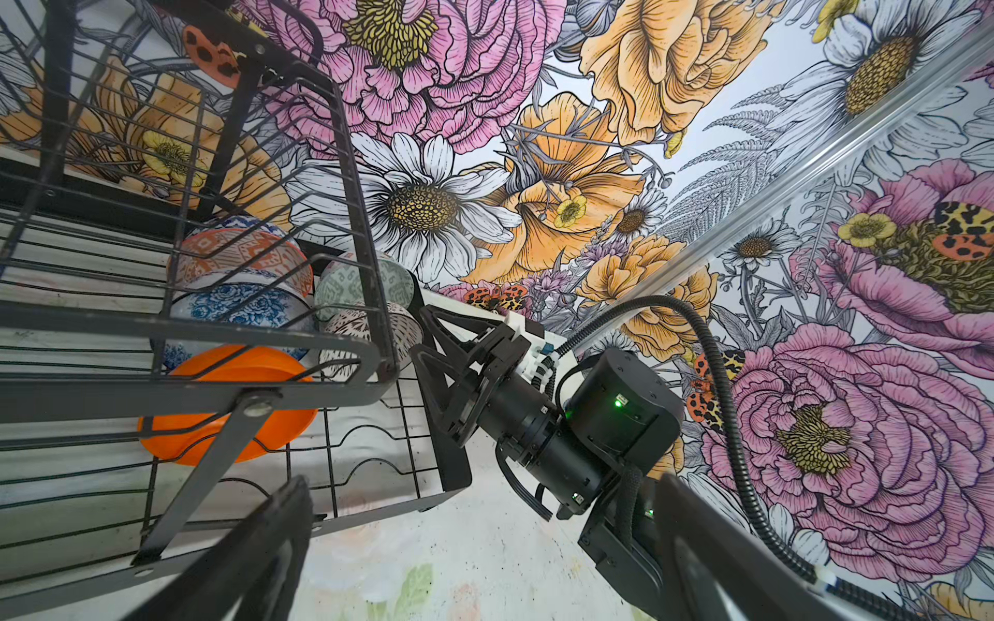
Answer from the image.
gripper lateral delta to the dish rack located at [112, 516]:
left by 9.7 in
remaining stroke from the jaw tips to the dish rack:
3.3 in
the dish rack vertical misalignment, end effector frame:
down by 5.3 in
